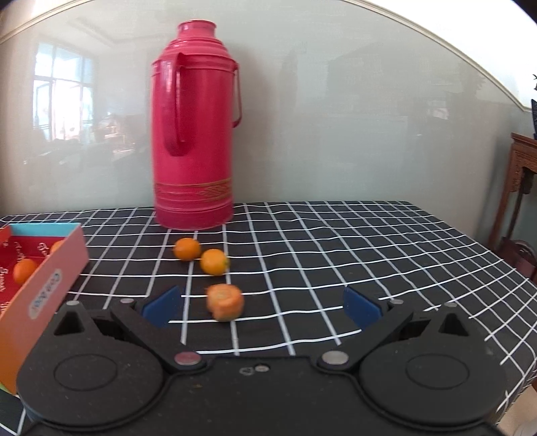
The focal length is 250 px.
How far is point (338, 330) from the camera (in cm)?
21.5
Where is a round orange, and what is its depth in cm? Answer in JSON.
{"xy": [187, 249], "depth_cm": 30.3}
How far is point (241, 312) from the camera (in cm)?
23.5
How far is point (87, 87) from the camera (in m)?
0.381
